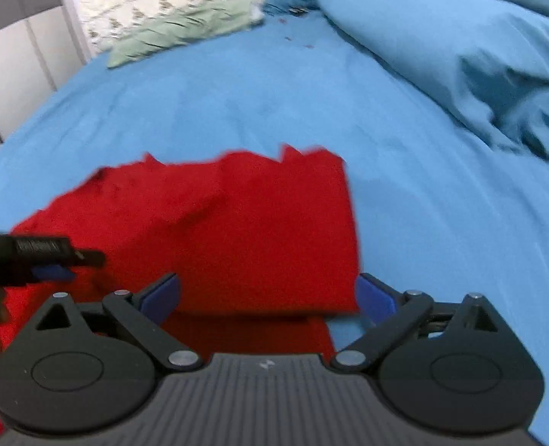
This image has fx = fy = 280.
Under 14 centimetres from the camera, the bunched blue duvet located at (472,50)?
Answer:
nope
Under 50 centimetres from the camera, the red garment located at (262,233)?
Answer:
yep
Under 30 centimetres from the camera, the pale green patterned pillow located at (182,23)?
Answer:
nope
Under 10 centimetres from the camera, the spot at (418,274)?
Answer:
nope
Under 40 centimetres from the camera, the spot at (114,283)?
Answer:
yep
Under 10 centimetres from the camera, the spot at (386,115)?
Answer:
nope
